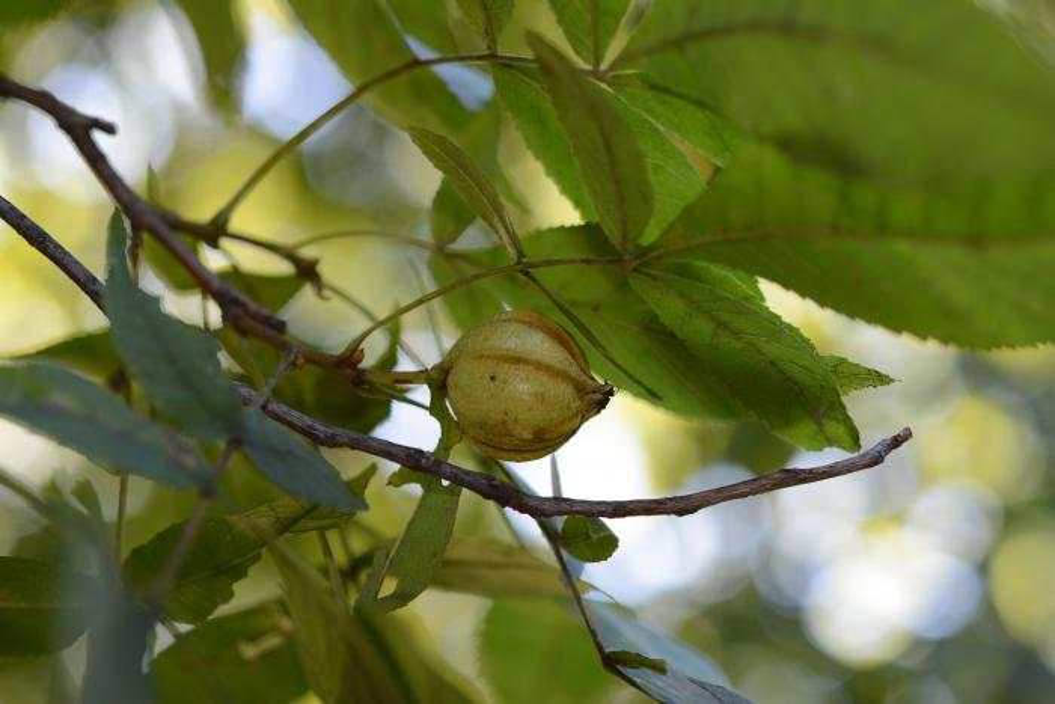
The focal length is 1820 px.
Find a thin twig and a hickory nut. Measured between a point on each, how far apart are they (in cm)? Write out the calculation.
Thin twig: pixel (567, 505), depth ≈ 32.2 cm
Hickory nut: pixel (520, 386), depth ≈ 33.2 cm
Difference across the image ≈ 2.2 cm
Depth difference = 33.2 - 32.2 = 1.0 cm
Straight-line distance = √(difference across the image² + depth difference²) = √(2.2² + 1.0²) = 2.4 cm
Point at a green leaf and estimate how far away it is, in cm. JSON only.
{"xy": [603, 318], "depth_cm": 36.3}
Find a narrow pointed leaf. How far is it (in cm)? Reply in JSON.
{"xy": [217, 555], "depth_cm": 34.3}
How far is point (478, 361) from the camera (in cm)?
33.7
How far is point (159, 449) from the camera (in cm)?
28.1
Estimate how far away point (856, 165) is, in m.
0.276
